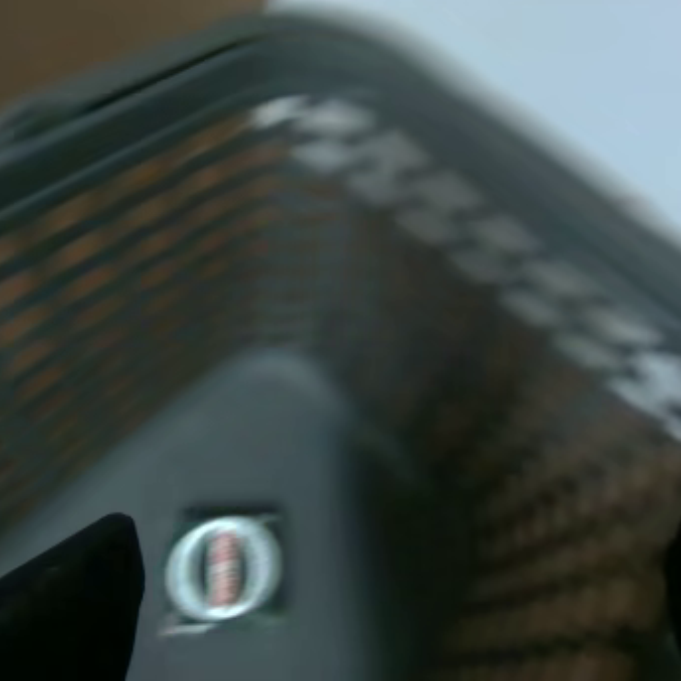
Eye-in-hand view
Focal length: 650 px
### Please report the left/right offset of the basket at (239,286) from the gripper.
Left 4.0 in

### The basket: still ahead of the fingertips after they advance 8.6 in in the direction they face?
Yes

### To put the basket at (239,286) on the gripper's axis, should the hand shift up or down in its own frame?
Down

